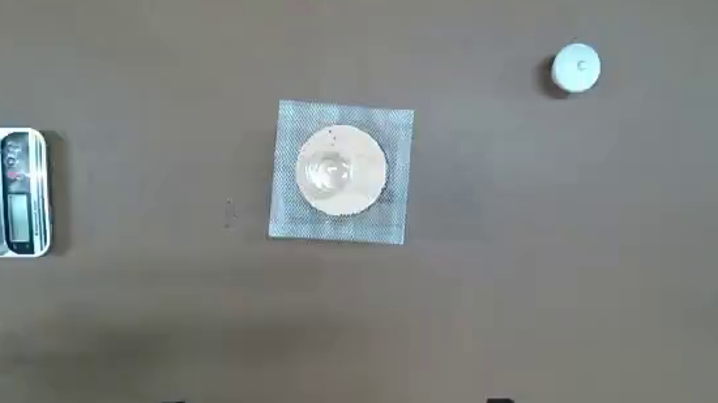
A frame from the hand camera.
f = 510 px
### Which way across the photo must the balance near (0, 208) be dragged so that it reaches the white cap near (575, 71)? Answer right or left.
Right

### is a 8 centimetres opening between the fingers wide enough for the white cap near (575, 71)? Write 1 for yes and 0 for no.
1

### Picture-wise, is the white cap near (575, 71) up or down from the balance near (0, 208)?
Up

